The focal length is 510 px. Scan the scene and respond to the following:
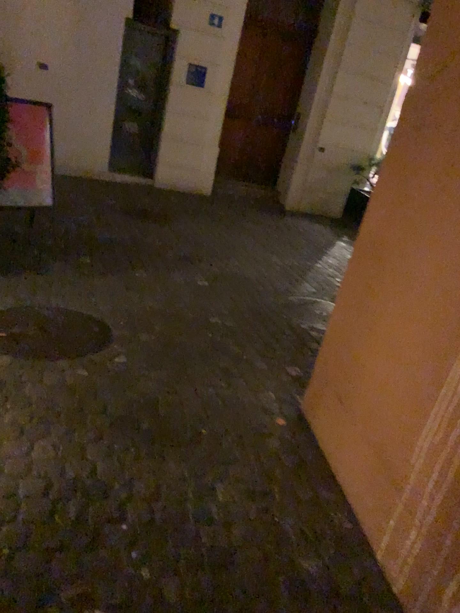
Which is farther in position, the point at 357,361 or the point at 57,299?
the point at 57,299

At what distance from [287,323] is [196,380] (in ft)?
4.02

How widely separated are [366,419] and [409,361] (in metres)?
0.34

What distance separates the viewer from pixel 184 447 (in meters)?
2.12

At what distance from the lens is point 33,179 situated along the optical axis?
4.08 m

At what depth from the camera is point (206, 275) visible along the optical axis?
14.3 ft

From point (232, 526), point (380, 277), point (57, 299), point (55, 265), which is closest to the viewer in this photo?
point (232, 526)

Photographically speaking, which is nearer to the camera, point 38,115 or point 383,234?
point 383,234

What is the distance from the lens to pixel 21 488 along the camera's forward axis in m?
1.74

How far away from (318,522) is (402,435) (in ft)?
1.54

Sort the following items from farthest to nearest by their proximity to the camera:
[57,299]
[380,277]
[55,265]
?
[55,265] → [57,299] → [380,277]

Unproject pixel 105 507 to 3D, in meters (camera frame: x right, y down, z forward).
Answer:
(-0.42, 0.71, 1.74)

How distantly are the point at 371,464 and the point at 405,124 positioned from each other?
131cm

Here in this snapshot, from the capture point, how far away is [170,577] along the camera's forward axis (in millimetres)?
1553

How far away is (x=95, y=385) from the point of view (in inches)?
94.6

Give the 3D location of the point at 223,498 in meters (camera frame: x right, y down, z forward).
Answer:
(-0.02, 0.74, 1.90)

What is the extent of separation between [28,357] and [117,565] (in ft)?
4.22

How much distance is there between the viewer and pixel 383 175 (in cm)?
208

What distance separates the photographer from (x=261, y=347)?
10.5 feet

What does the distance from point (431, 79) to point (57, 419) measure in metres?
1.96

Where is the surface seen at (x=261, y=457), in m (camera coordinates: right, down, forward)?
(0.14, 0.67, 2.17)

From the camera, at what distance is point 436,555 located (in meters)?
1.49
